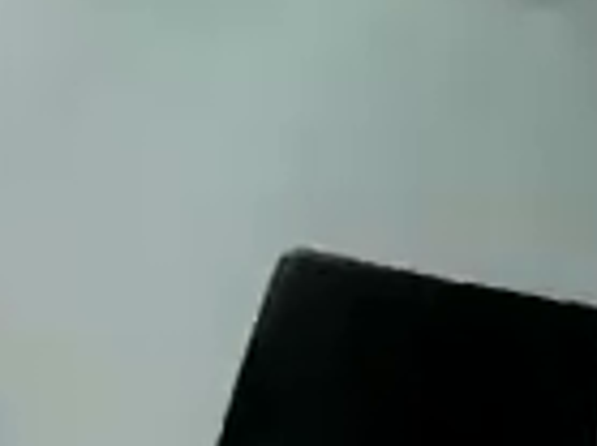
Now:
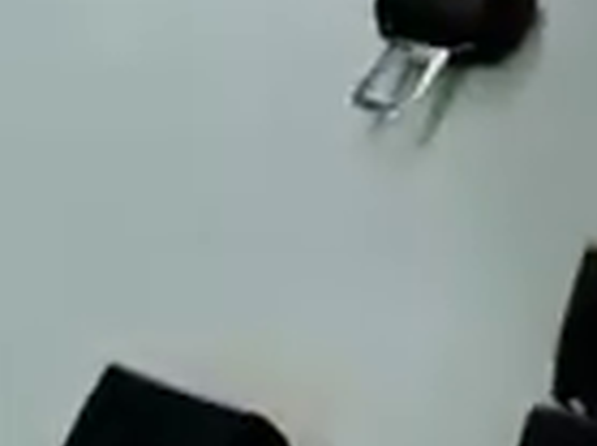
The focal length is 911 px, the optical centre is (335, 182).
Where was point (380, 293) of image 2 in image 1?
[51, 159]
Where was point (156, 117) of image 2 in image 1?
out of view
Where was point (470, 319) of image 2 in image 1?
[173, 186]
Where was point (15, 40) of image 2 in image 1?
out of view
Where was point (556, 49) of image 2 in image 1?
out of view
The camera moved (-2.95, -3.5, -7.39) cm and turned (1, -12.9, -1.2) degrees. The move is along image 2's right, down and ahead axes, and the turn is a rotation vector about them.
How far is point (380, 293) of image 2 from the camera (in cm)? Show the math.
Same point in image 1: (51, 159)
Lens distortion: too large to triangulate
Depth: about 26.5 cm
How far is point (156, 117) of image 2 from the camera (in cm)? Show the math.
Same point in image 1: out of view, so can't triangulate
Depth: about 33.0 cm
